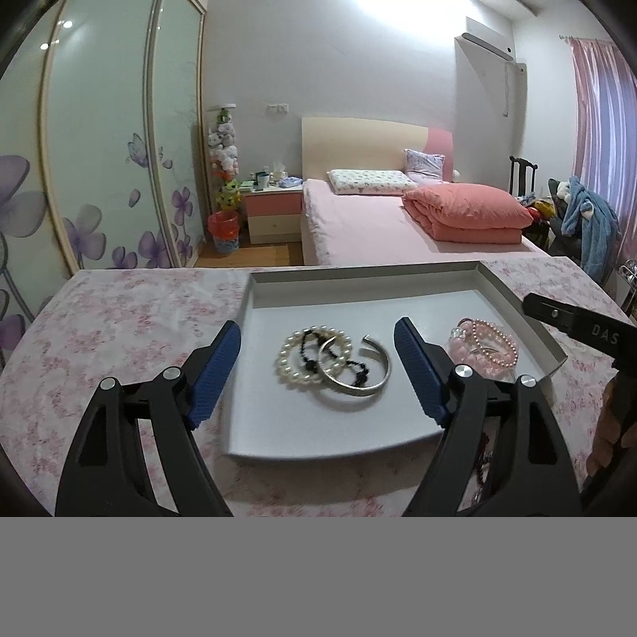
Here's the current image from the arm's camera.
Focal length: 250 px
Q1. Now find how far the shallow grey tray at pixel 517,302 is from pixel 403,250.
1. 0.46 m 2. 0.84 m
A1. 2. 0.84 m

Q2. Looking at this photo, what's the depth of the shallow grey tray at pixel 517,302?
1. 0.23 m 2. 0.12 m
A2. 1. 0.23 m

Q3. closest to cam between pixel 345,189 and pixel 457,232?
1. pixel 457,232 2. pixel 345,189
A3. 1. pixel 457,232

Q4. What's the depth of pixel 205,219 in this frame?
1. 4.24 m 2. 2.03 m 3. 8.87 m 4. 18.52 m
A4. 2. 2.03 m

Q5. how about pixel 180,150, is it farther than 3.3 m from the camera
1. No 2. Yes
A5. 1. No

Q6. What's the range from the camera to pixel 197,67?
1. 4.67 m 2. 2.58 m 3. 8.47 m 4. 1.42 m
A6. 4. 1.42 m

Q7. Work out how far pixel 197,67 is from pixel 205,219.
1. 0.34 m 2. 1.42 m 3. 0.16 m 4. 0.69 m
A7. 2. 1.42 m

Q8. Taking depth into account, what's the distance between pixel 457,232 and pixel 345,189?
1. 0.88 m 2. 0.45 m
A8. 1. 0.88 m

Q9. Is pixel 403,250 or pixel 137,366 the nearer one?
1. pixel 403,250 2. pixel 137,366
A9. 2. pixel 137,366

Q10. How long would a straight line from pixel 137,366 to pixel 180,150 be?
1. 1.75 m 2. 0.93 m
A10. 1. 1.75 m

